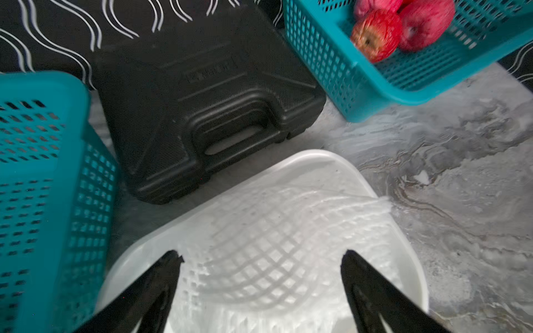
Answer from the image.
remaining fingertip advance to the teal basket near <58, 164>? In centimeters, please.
roughly 4.9 centimetres
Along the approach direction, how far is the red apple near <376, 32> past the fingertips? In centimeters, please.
roughly 25.6 centimetres
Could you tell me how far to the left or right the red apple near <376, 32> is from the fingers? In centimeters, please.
right: 16.6 centimetres
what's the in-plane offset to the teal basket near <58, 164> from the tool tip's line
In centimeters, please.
left: 14.0 centimetres, then up: 2.6 centimetres
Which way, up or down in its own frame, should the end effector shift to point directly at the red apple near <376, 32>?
up
